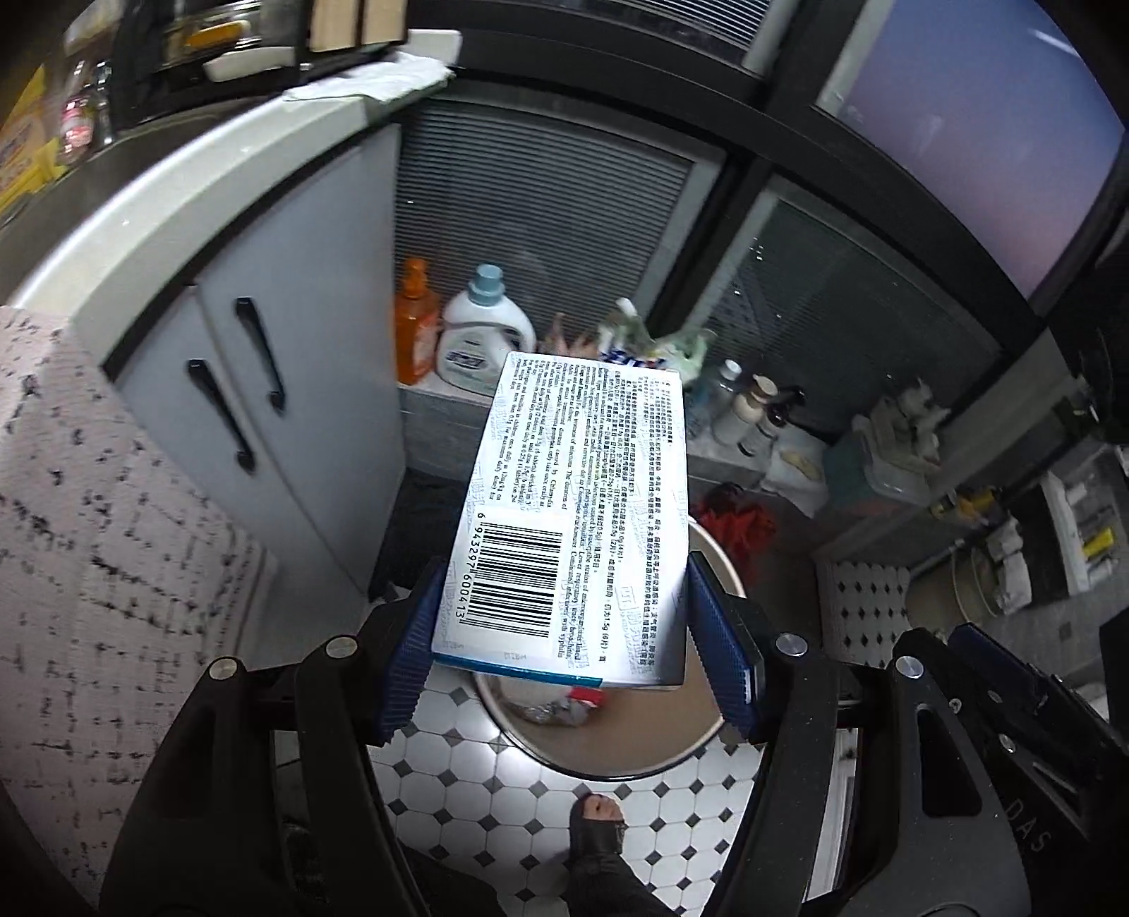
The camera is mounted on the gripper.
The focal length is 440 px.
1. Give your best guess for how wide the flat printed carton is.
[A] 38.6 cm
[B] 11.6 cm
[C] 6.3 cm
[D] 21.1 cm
[C]
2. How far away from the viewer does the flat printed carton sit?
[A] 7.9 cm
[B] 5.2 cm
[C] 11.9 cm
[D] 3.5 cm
[C]
